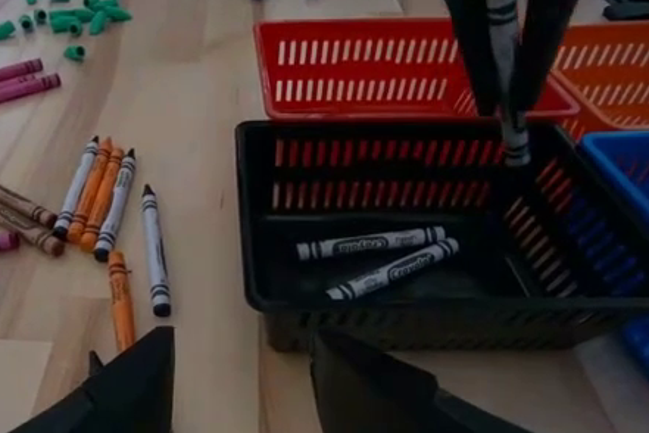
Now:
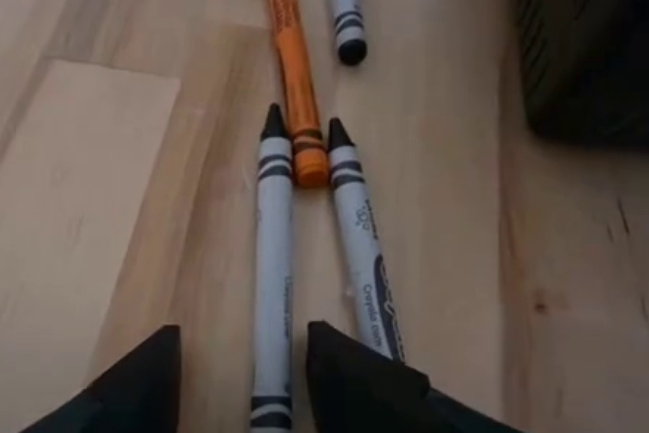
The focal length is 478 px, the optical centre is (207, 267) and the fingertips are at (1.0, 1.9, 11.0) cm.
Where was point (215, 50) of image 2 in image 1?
[76, 318]
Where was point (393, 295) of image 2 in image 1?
out of view
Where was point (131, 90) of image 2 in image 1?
[19, 354]
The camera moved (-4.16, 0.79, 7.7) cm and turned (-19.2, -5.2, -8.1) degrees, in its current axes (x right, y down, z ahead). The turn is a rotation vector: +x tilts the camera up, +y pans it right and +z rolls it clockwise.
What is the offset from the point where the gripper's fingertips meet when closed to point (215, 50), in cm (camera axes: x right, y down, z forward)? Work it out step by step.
In image 1: (76, 318)
Lens distortion: small
Corrected for the turn = (76, 318) rotated by (19.2, 5.2, 8.1) degrees = (125, 140)
Disparity in x = 125 - 215 = -90 px
Pixels from centre = 125 - 207 = -82 px
Depth = (focal length * move right - pixels from centre * move ahead) / disparity = (478 * (-4.16) - (-82) * 7.7) / (-90) = (-1988.48 - (-631.4)) / (-90) = -1357.08 / (-90) = 15.1 cm
Right of the camera = (x - centre x) * depth / focal length = (215 - 207) * 15.1 / 478 = 0.3 cm
Down from the camera = (y - centre y) * depth / focal length = (50 - 267) * 15.1 / 478 = -6.9 cm
From the fingertips = (right, down, depth) - fingertips = (0.3, -6.9, 15.1) - (1.0, 1.9, 11.0) = (-0.7, -8.8, 4.1) cm
Is that point where the fingertips would close? no
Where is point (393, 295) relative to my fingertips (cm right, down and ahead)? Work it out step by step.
In image 1: out of view, so can't triangulate
Depth ≈ 11.7 cm
Right of the camera = (x - centre x) * depth / focal length = (393 - 207) * 11.7 / 478 = 4.6 cm
Down from the camera = (y - centre y) * depth / focal length = (295 - 267) * 11.7 / 478 = 0.7 cm
From the fingertips = (right, down, depth) - fingertips = (4.6, 0.7, 11.7) - (1.0, 1.9, 11.0) = (3.6, -1.2, 0.7) cm
Is that point where the fingertips would close? maybe
